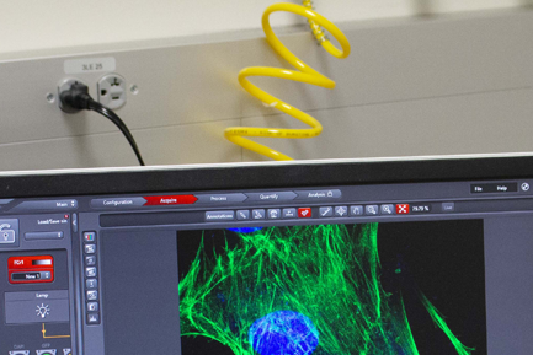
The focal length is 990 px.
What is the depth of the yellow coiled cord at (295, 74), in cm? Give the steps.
Edge pixels: (314, 10), (262, 155)
Real size ≈ 23.8 cm
Size in pixels = √((314 − 262)² + (155 − 10)²) = 154 px
Depth = focal length × real size ÷ size in pixels = 990 × 23.8 ÷ 154 = 153.0 cm
